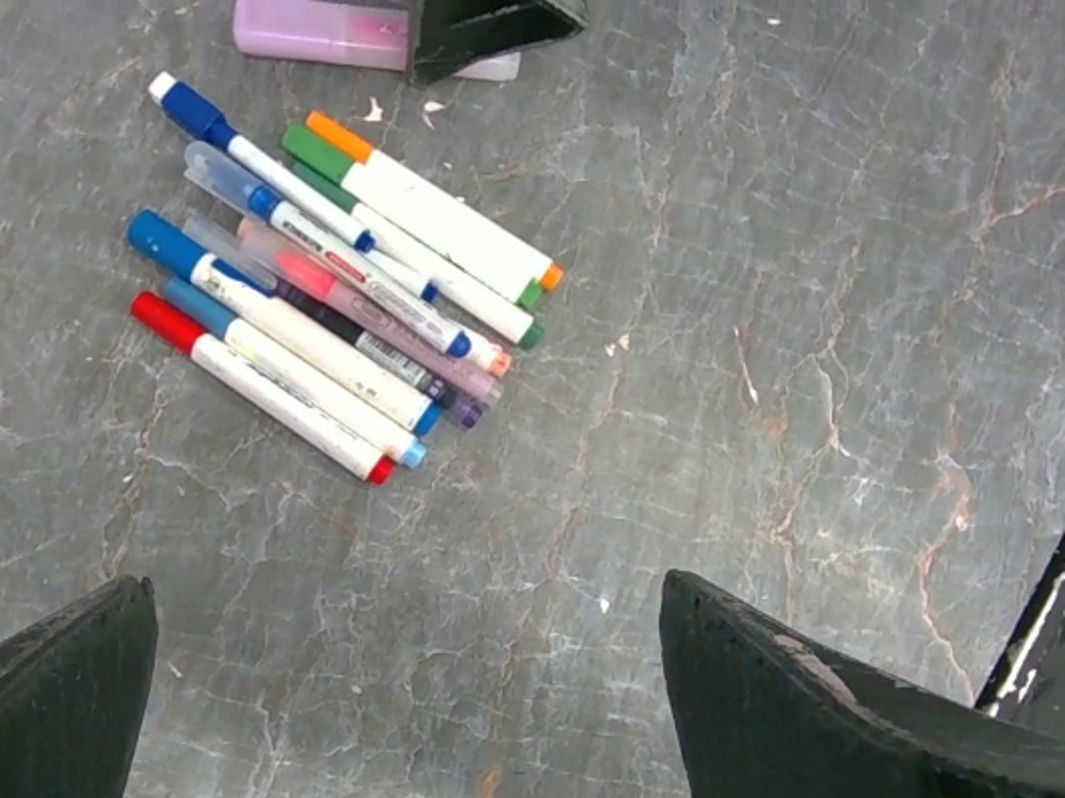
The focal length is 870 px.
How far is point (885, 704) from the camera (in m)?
0.089
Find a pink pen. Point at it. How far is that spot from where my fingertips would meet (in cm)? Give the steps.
Where the fingertips would meet: pixel (404, 593), depth ≈ 14.9 cm
Pink pen: pixel (268, 246), depth ≈ 33.9 cm
Ahead = object depth - fingertip depth = 33.9 - 14.9 = 19.0 cm
Right of the fingertips ≈ -5.6 cm
Down from the fingertips ≈ -11.2 cm
Distance = sqrt(ahead^2 + right^2 + down^2) = sqrt(19.0^2 + (-5.6)^2 + (-11.2)^2) = 22.8 cm
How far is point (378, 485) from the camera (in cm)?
35.5
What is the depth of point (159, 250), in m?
0.343
